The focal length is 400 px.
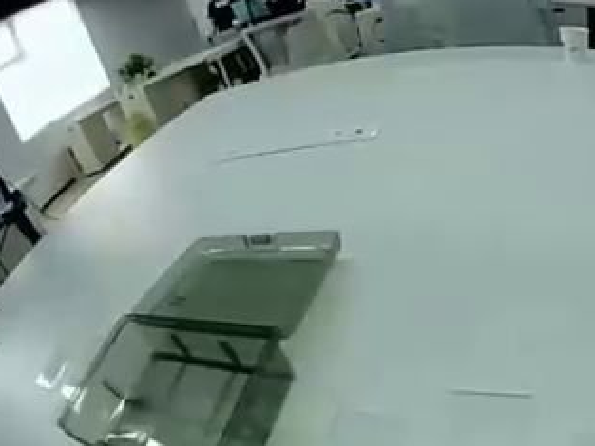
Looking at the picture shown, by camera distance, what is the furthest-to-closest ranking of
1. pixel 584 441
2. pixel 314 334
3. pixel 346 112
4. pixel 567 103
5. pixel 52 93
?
pixel 52 93 → pixel 346 112 → pixel 567 103 → pixel 314 334 → pixel 584 441

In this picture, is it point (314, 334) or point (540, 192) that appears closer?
point (314, 334)

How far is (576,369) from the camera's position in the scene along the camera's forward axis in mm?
191

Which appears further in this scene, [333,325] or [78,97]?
[78,97]

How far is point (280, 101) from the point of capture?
0.92m

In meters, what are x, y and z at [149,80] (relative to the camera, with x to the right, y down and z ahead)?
(-1.524, -1.500, 3.731)

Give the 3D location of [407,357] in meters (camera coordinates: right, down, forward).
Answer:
(0.073, 0.089, 0.248)

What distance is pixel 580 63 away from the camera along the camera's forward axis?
26.95 inches

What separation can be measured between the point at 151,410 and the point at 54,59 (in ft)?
17.15

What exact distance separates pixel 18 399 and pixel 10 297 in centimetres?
34.8

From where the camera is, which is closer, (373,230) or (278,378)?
(278,378)

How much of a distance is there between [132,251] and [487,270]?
45.6 centimetres

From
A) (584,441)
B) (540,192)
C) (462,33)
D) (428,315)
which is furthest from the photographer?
(462,33)

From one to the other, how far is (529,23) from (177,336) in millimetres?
1293

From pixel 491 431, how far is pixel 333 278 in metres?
0.19

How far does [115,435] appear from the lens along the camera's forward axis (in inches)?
10.83

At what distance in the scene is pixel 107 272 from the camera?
1.693 feet

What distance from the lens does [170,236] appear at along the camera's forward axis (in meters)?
0.53

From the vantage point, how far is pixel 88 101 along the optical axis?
4.45m

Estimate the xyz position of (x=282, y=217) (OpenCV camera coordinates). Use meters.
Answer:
(-0.017, -0.007, 0.456)

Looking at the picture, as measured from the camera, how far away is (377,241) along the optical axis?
36.0cm

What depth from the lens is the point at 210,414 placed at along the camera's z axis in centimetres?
26.4

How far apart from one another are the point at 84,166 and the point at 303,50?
3.34 meters
